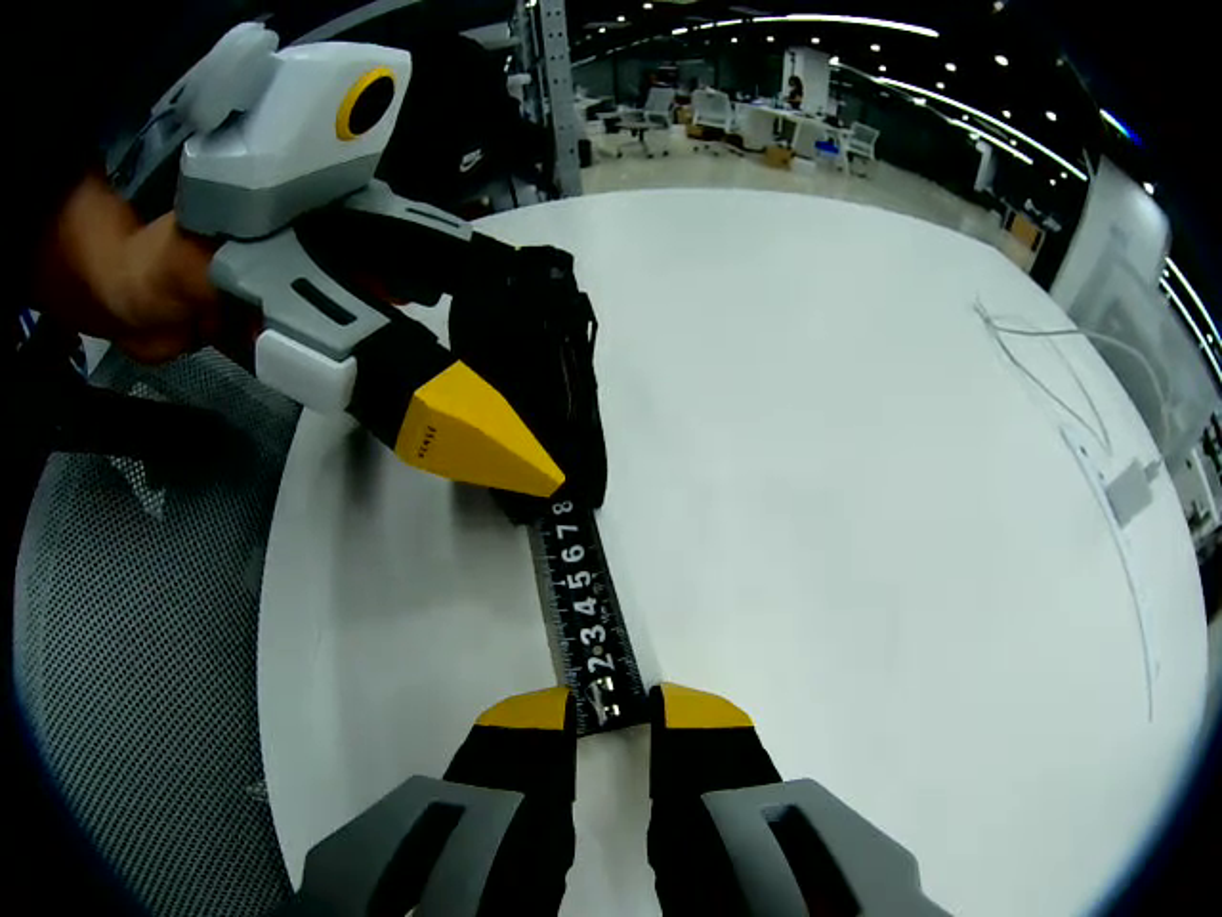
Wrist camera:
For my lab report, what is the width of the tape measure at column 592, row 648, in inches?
approximately 1 in
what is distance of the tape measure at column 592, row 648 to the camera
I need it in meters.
approximately 0.11 m
